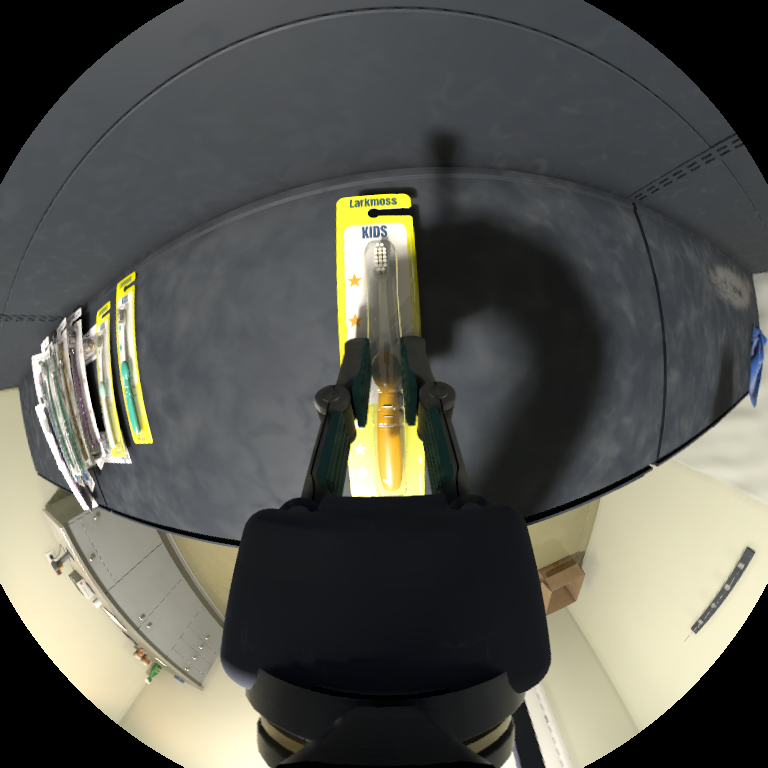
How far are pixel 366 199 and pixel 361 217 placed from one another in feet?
0.050

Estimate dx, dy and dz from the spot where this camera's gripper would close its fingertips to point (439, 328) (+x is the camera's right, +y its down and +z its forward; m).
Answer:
(0.043, -0.036, 0.061)

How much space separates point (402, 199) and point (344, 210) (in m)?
0.040

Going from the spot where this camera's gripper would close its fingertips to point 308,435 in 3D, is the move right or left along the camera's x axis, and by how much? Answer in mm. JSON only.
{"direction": "left", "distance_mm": 64}

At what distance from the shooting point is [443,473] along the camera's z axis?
7.5 cm

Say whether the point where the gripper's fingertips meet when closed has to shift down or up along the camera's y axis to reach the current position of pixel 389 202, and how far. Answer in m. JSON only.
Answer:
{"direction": "up", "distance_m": 0.114}

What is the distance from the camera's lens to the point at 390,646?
0.098 feet

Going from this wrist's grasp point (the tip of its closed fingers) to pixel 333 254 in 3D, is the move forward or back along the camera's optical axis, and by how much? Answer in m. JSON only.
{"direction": "forward", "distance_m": 0.057}

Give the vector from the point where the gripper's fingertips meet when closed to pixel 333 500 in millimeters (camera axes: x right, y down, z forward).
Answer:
(-14, 36, -76)

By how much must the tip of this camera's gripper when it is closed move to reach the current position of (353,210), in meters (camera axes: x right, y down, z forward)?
(-0.021, -0.109, 0.010)

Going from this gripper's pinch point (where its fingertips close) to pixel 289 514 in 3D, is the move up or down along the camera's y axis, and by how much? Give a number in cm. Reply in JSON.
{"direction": "down", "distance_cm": 3.8}

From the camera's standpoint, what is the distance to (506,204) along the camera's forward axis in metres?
0.182

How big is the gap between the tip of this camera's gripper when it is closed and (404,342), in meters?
0.018

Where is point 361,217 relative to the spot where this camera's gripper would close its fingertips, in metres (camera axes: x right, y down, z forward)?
(-0.016, -0.102, 0.011)

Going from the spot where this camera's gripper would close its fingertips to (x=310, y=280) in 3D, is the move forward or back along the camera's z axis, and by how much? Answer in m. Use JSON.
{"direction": "forward", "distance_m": 0.060}

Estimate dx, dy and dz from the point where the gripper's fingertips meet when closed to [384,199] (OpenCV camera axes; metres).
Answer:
(0.000, -0.117, 0.009)

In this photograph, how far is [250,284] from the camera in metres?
0.198

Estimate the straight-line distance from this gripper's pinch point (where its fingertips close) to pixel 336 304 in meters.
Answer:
0.092

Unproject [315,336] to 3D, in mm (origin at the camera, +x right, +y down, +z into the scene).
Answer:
(-55, -38, 201)
